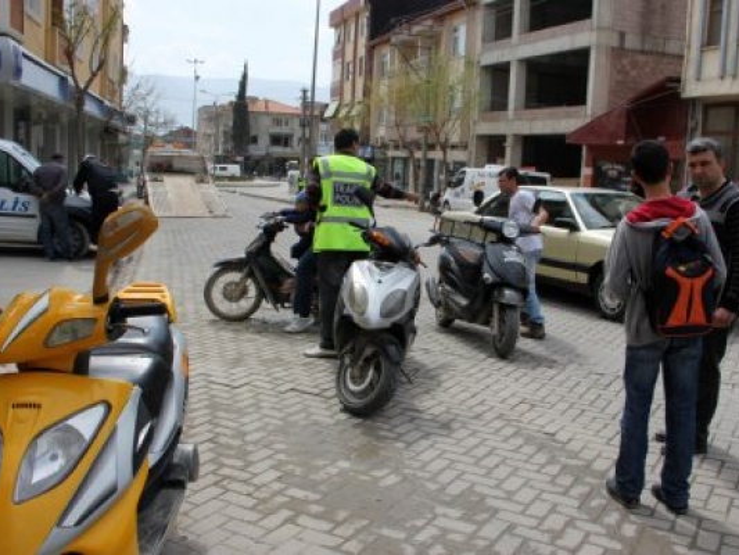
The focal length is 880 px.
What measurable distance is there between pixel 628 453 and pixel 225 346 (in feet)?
13.8

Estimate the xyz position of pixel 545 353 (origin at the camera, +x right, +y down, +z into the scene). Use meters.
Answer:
(1.62, 0.69, 8.06)

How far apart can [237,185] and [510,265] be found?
5270cm

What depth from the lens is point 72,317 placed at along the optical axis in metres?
2.85

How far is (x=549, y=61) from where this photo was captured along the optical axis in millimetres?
40461

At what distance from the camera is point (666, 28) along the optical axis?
1379 inches

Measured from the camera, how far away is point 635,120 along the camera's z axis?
28878 mm

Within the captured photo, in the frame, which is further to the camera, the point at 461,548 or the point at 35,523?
the point at 461,548

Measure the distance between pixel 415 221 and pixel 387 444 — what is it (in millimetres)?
23612

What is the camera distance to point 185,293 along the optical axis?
1047 cm

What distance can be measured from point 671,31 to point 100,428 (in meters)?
36.3

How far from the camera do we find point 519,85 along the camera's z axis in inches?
1569

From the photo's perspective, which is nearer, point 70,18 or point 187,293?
point 187,293

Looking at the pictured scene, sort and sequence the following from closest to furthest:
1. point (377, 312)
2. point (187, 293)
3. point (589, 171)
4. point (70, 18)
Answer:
point (377, 312), point (187, 293), point (70, 18), point (589, 171)

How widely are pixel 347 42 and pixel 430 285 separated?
6162 centimetres

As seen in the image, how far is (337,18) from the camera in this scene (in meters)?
69.3

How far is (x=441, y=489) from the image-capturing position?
14.9 ft

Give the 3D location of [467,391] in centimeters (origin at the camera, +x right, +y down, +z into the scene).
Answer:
(73, 85, 650)

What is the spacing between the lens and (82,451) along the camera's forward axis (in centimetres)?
275

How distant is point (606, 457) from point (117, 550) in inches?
128

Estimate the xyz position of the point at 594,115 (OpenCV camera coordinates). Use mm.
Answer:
(8710, -6263, 34050)

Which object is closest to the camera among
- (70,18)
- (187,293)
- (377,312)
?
(377,312)

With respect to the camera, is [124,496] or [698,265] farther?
[698,265]
